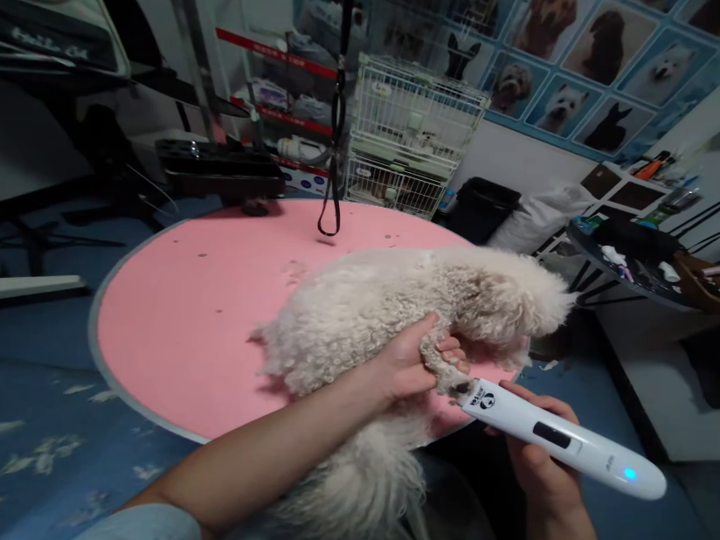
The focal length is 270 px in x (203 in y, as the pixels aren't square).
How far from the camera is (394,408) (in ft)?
1.113

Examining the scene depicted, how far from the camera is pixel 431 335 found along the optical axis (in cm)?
27.4

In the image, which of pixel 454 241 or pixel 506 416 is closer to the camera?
pixel 506 416

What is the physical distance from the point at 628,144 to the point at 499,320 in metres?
2.142

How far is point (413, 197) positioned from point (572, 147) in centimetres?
112.7

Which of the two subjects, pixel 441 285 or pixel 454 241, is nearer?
pixel 441 285

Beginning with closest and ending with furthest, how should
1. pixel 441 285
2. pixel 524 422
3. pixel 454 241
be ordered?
pixel 524 422 → pixel 441 285 → pixel 454 241

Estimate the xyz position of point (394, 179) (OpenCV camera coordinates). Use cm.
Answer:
(25.0, -77.0, 184.8)

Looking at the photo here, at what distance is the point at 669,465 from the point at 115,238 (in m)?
3.243

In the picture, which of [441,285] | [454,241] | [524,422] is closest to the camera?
[524,422]

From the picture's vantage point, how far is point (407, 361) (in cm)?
26.8

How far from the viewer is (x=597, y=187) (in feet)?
4.896

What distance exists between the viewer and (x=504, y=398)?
8.59 inches

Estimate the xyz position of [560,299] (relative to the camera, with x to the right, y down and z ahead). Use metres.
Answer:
(0.275, 0.051, 0.318)

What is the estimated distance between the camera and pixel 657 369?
0.981 m

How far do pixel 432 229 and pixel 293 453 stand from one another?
0.686 m

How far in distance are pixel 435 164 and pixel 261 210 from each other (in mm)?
1317

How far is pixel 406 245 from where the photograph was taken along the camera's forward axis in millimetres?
674

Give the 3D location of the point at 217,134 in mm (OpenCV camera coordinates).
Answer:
(-225, -302, 577)

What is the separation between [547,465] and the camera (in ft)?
0.548

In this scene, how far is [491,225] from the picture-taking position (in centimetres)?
185.4

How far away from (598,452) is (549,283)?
250 millimetres
